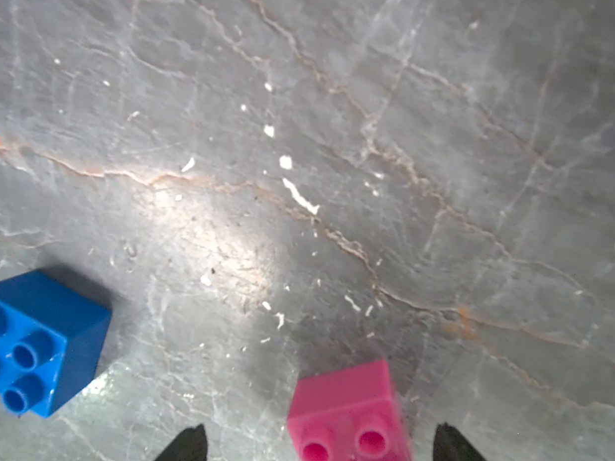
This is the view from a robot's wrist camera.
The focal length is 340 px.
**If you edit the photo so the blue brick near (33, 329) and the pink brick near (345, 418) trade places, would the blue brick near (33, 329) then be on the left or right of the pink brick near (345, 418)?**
Right.

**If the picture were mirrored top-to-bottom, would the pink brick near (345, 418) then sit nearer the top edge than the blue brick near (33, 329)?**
Yes.

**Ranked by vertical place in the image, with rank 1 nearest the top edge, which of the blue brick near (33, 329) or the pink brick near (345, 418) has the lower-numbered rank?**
The blue brick.

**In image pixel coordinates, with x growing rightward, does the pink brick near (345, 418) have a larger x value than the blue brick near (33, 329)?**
Yes.

